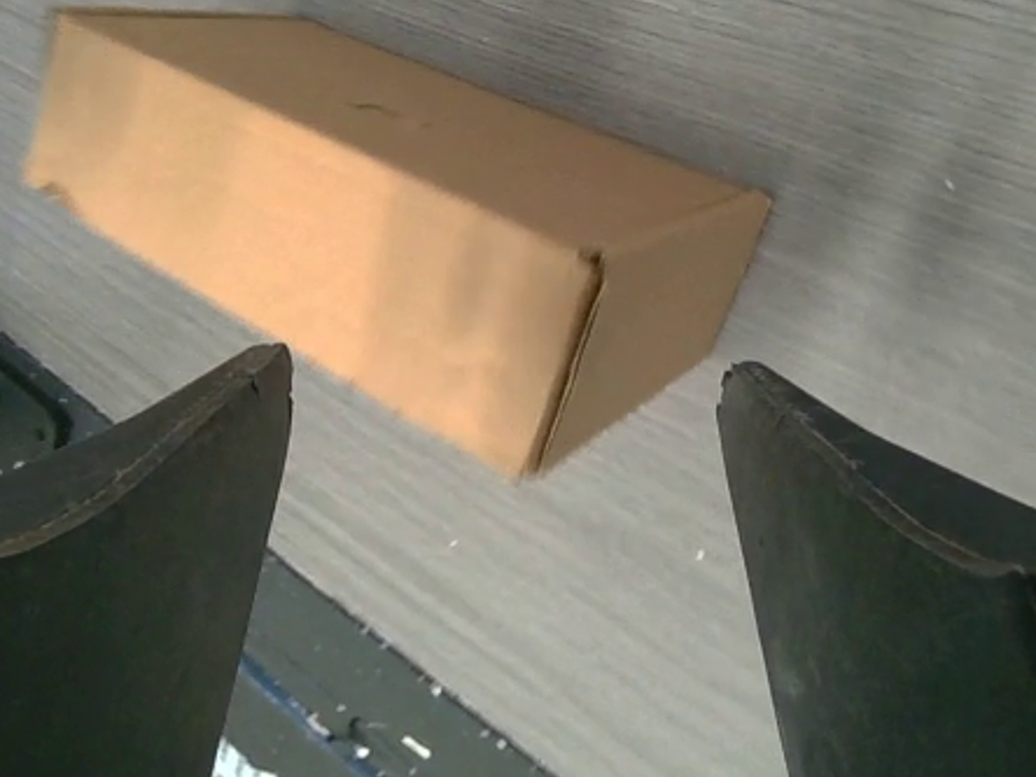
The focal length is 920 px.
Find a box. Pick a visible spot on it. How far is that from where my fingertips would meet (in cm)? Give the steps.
Where the fingertips would meet: pixel (502, 373), depth ≈ 14.9 cm
Box: pixel (498, 264), depth ≈ 17.9 cm
Forward = object depth - fingertip depth = 17.9 - 14.9 = 3.0 cm
Right of the fingertips ≈ -0.1 cm
Down from the fingertips ≈ -1.8 cm
Distance = √(forward² + right² + down²) = √(3.0² + (-0.1)² + (-1.8)²) = 3.5 cm
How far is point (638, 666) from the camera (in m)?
0.287
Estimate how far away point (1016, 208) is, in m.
0.211
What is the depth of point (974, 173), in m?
0.215
